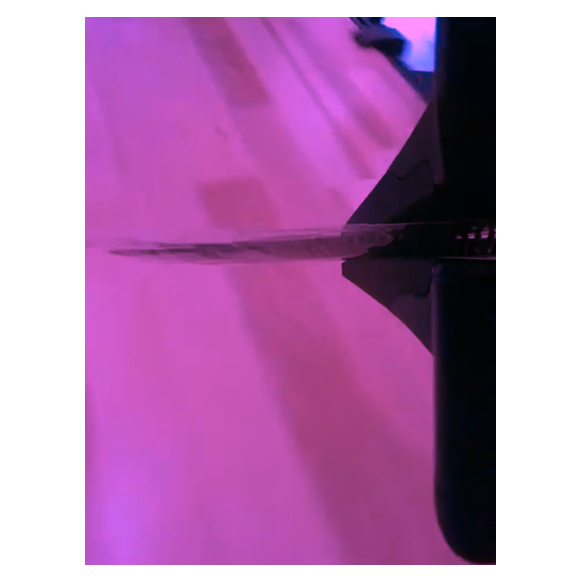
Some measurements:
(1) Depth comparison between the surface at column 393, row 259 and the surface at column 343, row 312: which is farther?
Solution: The surface at column 343, row 312.
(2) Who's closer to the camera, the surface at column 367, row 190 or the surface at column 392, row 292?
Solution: The surface at column 392, row 292.
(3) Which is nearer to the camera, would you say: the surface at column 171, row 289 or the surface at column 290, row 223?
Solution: The surface at column 171, row 289.
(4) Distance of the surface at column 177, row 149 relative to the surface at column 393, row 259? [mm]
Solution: 262 mm.
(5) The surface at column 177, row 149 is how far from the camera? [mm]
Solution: 285 mm.
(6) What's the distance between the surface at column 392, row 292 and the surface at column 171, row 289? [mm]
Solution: 178 mm.
